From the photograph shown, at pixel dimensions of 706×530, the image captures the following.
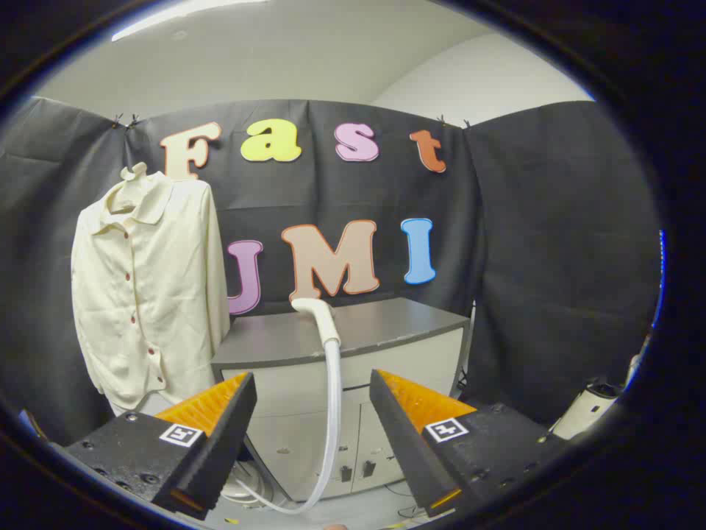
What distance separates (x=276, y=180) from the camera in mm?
798

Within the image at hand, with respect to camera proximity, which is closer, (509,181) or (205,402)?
(205,402)

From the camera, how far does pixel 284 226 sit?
811 mm

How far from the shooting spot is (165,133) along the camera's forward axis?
60.9 cm

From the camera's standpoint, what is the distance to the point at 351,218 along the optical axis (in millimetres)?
895

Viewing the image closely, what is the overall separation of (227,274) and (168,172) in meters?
0.54

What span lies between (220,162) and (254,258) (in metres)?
0.46

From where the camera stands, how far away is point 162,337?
1.100 ft

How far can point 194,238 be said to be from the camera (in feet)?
1.26

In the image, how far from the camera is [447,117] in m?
1.18

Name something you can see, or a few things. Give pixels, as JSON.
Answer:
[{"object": "black cloth wall", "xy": [547, 242]}]

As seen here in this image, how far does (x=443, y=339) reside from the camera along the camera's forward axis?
19.38 inches

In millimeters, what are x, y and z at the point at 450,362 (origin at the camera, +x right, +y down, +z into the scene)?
(252, 272, 507)

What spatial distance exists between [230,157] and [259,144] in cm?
13.2

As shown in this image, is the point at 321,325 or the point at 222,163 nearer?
the point at 321,325

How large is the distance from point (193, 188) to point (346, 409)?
640mm

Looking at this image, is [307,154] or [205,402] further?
[307,154]

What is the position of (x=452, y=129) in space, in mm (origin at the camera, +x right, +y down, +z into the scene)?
(631, -912, 1084)
